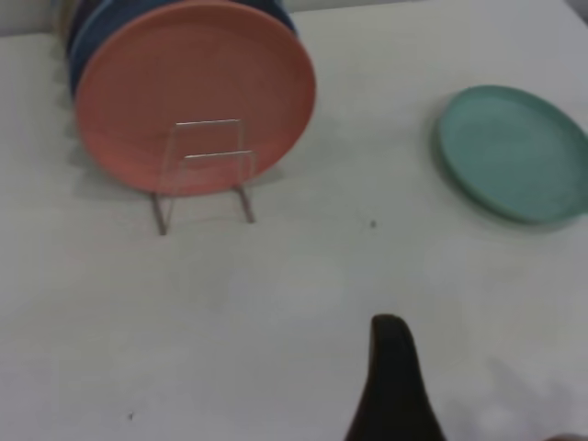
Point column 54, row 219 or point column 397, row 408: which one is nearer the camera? Point column 397, row 408.
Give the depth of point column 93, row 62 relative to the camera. 40.0 cm.
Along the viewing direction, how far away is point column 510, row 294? 55.5 cm.
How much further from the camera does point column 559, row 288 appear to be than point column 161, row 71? 13.1 cm.
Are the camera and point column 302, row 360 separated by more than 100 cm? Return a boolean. False
